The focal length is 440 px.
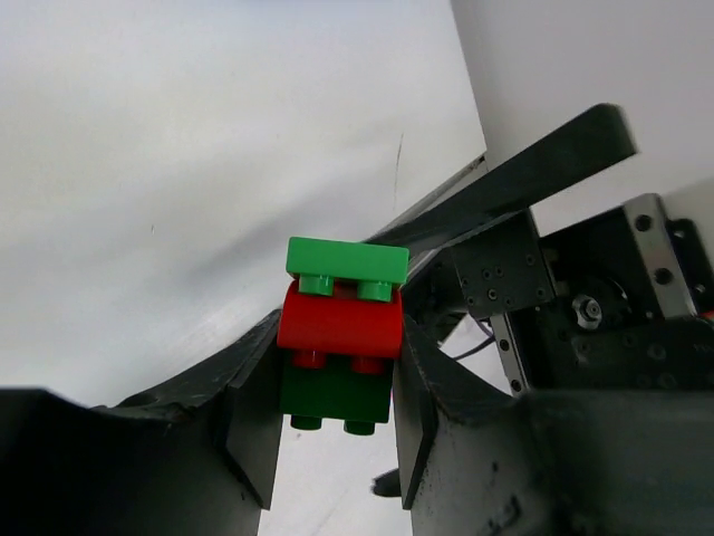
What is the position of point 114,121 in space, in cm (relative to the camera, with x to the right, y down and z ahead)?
(-16.8, -10.4, 30.1)

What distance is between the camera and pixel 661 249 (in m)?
0.16

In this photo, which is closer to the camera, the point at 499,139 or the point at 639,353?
the point at 639,353

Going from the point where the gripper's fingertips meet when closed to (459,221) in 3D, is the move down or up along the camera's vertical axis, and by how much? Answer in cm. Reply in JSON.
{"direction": "up", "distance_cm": 3.6}

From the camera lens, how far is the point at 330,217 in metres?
0.45

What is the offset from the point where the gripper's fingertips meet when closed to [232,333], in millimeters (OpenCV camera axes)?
(-97, 34, 214)

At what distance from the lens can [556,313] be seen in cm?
19.8

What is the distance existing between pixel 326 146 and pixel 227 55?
12.5 cm

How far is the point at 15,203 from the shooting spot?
259 mm

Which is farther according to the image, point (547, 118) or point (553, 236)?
point (547, 118)

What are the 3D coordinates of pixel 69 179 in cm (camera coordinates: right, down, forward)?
(-18.5, -6.0, 28.0)

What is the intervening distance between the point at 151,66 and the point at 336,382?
1.000 feet

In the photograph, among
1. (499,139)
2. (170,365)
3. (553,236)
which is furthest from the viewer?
(499,139)

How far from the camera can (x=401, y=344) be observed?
0.382 feet

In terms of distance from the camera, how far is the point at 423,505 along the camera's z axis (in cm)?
8.4

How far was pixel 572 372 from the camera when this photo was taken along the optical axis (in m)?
0.19

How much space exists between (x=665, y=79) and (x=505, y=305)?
554 millimetres

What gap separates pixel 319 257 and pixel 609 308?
0.13 metres

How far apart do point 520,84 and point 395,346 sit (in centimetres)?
68.1

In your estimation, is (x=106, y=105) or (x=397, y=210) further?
(x=397, y=210)

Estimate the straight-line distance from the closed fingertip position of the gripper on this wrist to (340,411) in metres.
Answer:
0.03

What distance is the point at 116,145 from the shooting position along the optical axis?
301 millimetres

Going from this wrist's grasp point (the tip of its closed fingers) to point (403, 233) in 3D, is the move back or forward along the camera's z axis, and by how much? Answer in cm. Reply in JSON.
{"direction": "forward", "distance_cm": 2.8}

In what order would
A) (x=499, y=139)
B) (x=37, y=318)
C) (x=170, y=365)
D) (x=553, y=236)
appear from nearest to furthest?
(x=553, y=236) → (x=37, y=318) → (x=170, y=365) → (x=499, y=139)

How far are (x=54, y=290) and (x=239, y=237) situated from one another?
0.14 m

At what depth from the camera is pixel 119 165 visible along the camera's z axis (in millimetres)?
303

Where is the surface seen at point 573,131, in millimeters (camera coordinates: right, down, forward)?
(77, -50, 155)
